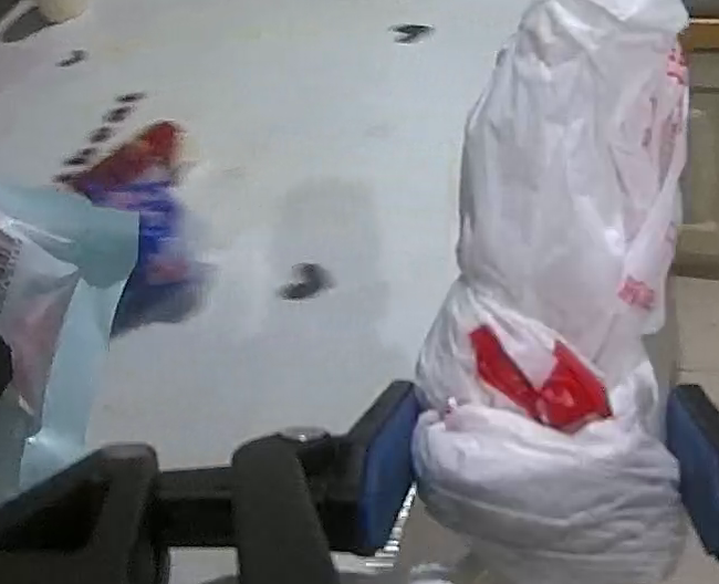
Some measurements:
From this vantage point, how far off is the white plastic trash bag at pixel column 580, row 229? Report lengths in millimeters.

~120 mm

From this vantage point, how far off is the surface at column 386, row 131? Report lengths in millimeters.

~544 mm

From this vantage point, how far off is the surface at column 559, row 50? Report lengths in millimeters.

~120 mm

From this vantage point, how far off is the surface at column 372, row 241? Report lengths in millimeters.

~477 mm

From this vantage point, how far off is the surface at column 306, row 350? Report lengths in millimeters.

~435 mm

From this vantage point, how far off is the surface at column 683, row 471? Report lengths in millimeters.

~112 mm

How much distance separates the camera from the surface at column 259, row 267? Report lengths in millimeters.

~491 mm

